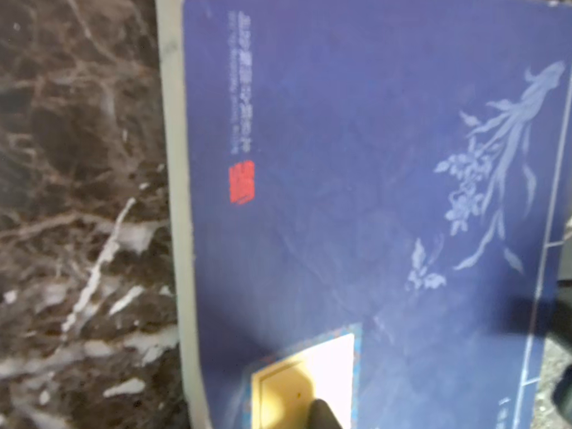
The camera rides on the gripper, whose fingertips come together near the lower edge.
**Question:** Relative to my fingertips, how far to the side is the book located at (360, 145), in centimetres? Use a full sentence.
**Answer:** Lining my fingers up with the book located at (360, 145) takes a sideways move of 2.7 centimetres to the right.

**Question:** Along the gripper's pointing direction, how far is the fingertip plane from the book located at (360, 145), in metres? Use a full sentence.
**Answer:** The book located at (360, 145) lies ahead of the gripper tips, along the gripper axis, by 0.022 metres.

